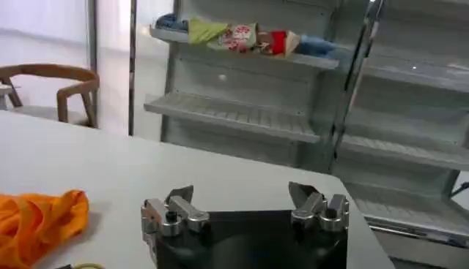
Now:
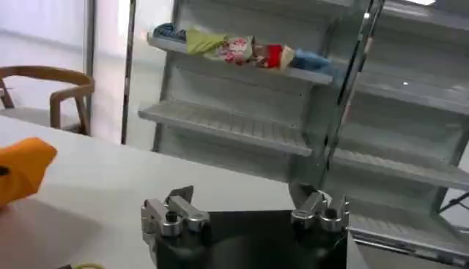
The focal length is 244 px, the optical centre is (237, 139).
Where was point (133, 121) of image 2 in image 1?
[139, 114]
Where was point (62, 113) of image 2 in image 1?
[69, 109]
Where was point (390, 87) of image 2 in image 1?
[399, 69]
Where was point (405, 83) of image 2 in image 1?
[415, 66]
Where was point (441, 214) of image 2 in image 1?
[453, 198]
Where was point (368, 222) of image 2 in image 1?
[378, 208]
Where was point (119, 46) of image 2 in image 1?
[122, 40]
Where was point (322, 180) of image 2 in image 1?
[331, 165]
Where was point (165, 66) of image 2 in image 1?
[169, 58]
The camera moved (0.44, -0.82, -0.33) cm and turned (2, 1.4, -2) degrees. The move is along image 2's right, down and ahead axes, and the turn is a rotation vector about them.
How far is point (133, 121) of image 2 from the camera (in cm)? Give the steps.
In image 1: (139, 114)
Lens distortion: small
Corrected for the turn = (139, 114) rotated by (-2, -1.4, 2) degrees = (133, 119)
Parallax in y = 119 - 121 = -2 px, too small to triangulate
Estimated depth ≈ 123.9 cm
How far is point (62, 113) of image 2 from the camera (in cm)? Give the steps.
In image 1: (69, 109)
Lens distortion: small
Corrected for the turn = (69, 109) rotated by (-2, -1.4, 2) degrees = (62, 111)
Parallax in y = 111 - 113 = -2 px, too small to triangulate
Estimated depth ≈ 184.3 cm
